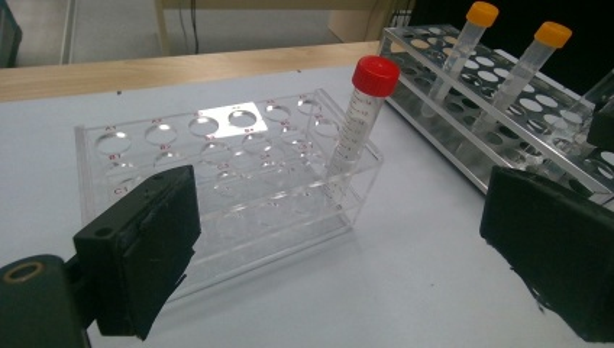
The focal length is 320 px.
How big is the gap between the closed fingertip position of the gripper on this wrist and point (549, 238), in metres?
0.062

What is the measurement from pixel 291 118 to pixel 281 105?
0.049ft

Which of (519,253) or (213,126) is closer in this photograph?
(519,253)

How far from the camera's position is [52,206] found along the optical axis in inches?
8.39

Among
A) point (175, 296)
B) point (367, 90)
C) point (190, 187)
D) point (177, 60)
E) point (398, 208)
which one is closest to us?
point (190, 187)

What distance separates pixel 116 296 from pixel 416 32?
366mm

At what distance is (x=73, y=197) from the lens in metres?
0.220

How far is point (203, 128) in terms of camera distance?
0.611ft

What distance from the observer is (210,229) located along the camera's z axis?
0.179 meters

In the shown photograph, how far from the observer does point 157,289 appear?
7.1 cm

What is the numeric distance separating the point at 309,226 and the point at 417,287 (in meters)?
0.084

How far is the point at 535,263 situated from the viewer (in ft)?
0.251

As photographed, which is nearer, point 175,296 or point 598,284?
point 598,284

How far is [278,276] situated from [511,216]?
0.151 m

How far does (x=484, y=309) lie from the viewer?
209 millimetres

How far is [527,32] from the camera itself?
1034 mm

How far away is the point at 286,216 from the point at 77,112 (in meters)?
0.225

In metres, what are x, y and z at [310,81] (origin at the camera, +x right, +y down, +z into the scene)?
(0.005, -0.110, 0.377)

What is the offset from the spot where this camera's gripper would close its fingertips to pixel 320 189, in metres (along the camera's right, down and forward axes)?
(-0.001, 0.007, 0.080)

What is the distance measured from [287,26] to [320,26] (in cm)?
26.2

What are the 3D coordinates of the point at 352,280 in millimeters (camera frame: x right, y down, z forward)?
(31, 71, 209)

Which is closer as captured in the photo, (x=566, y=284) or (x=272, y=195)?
(x=566, y=284)

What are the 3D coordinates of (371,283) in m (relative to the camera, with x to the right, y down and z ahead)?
(0.043, 0.073, 0.210)

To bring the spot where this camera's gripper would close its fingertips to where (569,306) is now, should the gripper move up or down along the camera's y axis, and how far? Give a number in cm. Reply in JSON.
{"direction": "down", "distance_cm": 2.7}

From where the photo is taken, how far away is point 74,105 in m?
0.286

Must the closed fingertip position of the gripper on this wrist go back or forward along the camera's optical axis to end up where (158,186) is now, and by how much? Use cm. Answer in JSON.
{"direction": "back", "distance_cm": 3.4}

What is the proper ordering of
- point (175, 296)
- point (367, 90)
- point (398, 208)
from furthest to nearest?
point (398, 208) → point (175, 296) → point (367, 90)
